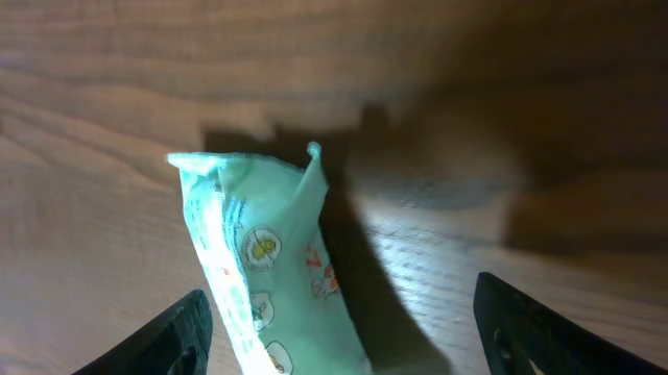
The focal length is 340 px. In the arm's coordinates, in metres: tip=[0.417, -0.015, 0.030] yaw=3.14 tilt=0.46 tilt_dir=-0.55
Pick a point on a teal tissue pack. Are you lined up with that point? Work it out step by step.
Teal tissue pack: pixel (254, 198)
Going straight down, the gripper lands at: (373, 256)
Gap right in the picture ~ -0.025 m
Gap up in the picture ~ 0.029 m
Picture right, in the arm's axes = (cos(yaw), sin(yaw)) = (cos(3.14), sin(3.14)) = (-1.000, 0.002)
Picture up, in the arm's axes = (-sin(yaw), cos(yaw)) = (-0.002, -1.000)
Move = gap right * picture right + gap up * picture up = -0.025 * (-1.000, 0.002) + 0.029 * (-0.002, -1.000) = (0.025, -0.029) m
Goal = tip + move = (0.417, -0.015) + (0.025, -0.029) = (0.442, -0.044) m
Distance to move = sqrt(0.025**2 + (-0.029)**2) = 0.038 m
Lined up (within 0.02 m)? 0.038 >= 0.02, so no
